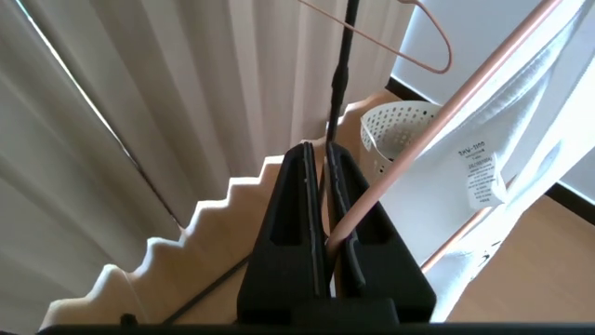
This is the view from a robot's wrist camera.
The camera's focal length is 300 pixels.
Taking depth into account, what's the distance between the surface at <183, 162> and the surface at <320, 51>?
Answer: approximately 616 millimeters
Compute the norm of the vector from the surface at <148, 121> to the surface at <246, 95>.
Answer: approximately 317 millimeters
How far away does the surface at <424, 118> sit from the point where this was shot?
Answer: approximately 1327 millimeters
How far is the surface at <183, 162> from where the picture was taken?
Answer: approximately 994 millimeters
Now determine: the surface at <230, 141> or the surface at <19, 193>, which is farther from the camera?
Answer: the surface at <230, 141>
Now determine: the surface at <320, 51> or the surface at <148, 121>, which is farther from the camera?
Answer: the surface at <320, 51>
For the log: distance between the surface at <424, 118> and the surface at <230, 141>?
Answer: approximately 852 millimeters
